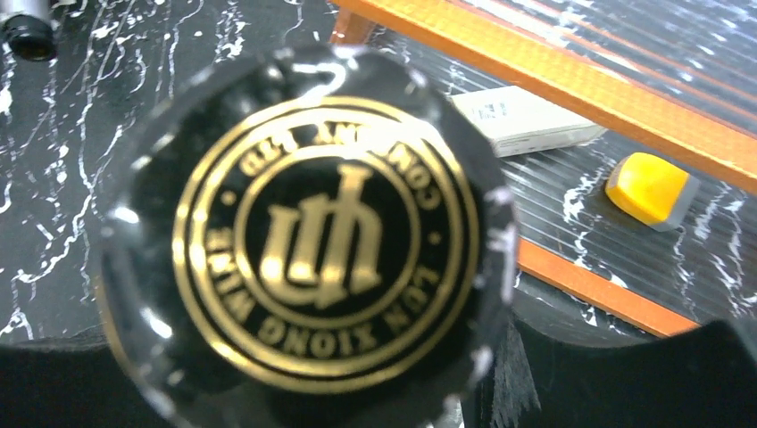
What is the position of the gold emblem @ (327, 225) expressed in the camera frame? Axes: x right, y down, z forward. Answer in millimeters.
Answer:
(-8, 1, 62)
